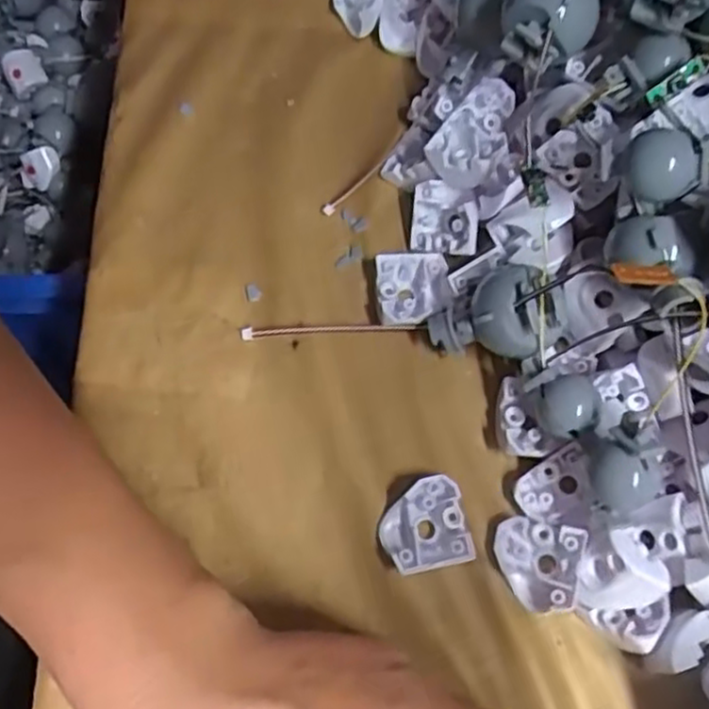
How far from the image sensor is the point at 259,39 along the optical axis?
38.0 cm

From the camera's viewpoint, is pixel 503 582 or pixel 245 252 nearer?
pixel 503 582

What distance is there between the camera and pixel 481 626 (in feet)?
0.915

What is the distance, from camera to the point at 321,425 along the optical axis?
300 mm

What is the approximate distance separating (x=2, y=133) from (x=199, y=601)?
1.741 feet

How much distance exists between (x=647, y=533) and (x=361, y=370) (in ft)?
0.415

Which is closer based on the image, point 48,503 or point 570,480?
point 48,503

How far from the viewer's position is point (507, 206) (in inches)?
12.34

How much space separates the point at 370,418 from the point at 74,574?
0.138m

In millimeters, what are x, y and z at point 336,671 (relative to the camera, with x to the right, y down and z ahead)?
(-5, 85, 200)

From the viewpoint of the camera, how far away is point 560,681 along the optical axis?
0.897ft

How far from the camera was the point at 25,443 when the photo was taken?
0.224 m

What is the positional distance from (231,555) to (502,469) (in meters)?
0.112

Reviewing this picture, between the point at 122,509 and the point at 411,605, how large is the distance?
12.0cm

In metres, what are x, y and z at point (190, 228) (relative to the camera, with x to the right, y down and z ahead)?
(-0.073, -0.057, 0.336)

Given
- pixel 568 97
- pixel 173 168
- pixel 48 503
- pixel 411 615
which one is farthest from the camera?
pixel 173 168

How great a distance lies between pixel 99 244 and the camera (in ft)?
1.080

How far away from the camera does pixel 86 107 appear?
62.9 centimetres

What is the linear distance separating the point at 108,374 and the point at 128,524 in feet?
0.348

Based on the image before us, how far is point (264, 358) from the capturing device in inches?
12.26

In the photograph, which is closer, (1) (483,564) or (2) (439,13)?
(1) (483,564)

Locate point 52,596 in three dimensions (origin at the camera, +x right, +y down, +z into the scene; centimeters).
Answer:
(-7.8, 6.2, 19.4)

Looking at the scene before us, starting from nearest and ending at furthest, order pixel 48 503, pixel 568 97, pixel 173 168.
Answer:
pixel 48 503
pixel 568 97
pixel 173 168
